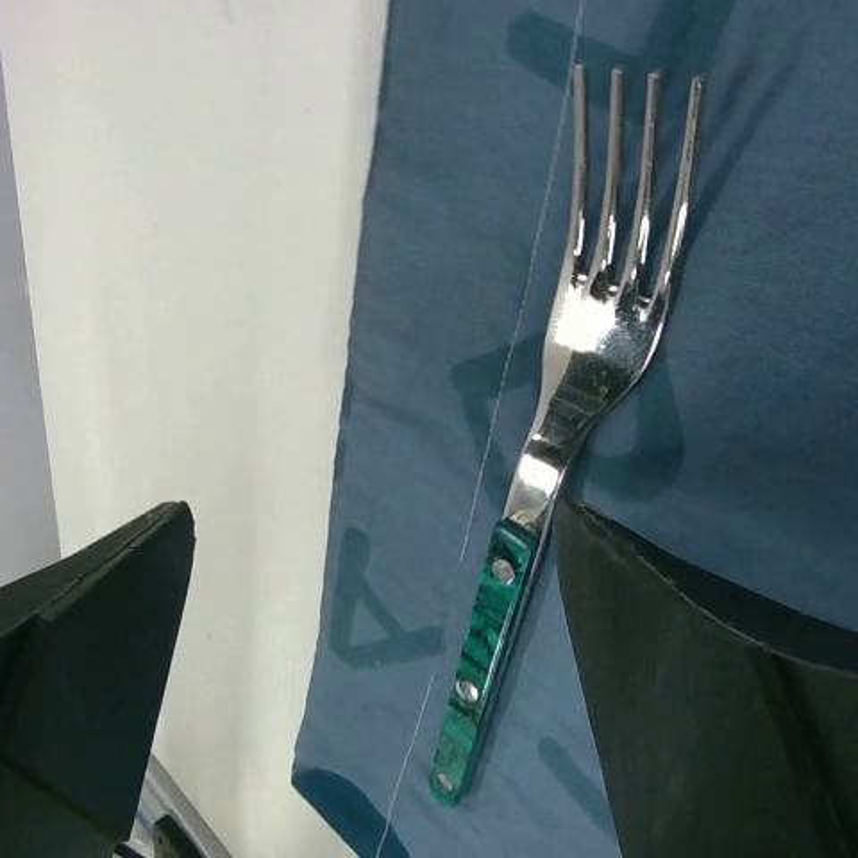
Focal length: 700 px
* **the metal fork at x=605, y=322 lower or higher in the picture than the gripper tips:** higher
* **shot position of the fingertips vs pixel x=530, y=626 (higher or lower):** higher
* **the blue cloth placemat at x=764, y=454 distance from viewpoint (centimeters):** 12.8
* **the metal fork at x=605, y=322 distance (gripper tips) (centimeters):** 6.3
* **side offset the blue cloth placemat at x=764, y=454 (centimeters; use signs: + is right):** +7.2
